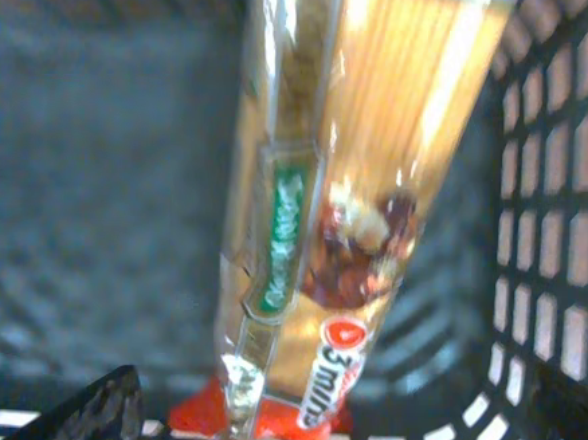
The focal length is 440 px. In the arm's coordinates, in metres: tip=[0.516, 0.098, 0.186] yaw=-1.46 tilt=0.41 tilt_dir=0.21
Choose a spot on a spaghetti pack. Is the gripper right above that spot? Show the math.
Spaghetti pack: pixel (367, 57)
Going straight down, the gripper lands at: (351, 283)
Error right in the picture ≈ 0.006 m
Error up in the picture ≈ 0.078 m
Picture right, in the arm's axes = (cos(yaw), sin(yaw)) = (cos(-1.46), sin(-1.46)) = (0.111, -0.994)
Picture up, in the arm's axes = (-sin(yaw), cos(yaw)) = (0.994, 0.111)
Move = error right * picture right + error up * picture up = 0.006 * (0.111, -0.994) + 0.078 * (0.994, 0.111) = (0.078, 0.003) m
New position = tip + move = (0.516, 0.098) + (0.078, 0.003) = (0.594, 0.101) m
Length of the move = sqrt(0.078^2 + 0.003^2) = 0.078 m
Lined up (within 0.02 m)? 0.078 >= 0.02, so no
